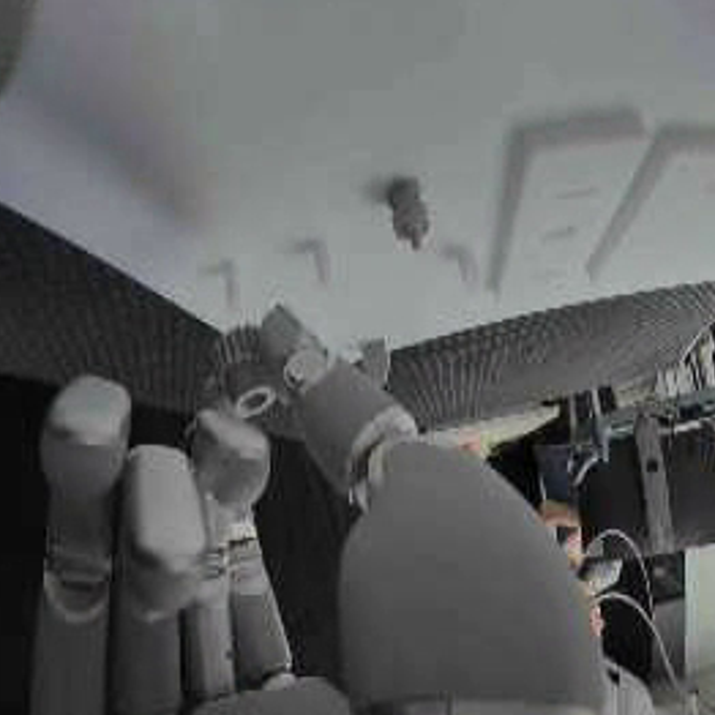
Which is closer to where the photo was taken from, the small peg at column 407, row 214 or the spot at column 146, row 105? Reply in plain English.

Checking the small peg at column 407, row 214 against the spot at column 146, row 105, the one with less depth is the spot at column 146, row 105.

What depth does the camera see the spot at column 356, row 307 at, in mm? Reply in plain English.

The distance from the camera to the spot at column 356, row 307 is 219 mm.

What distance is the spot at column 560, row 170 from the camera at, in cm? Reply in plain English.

The spot at column 560, row 170 appears at a camera distance of 12.9 cm.

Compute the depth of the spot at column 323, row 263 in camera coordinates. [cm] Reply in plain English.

The estimated depth of the spot at column 323, row 263 from the camera is 15.8 cm.

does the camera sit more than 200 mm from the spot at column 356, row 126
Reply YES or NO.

NO

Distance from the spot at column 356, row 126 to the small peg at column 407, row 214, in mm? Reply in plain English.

A straight line from the small peg at column 407, row 214 to the spot at column 356, row 126 would be 33 mm long.

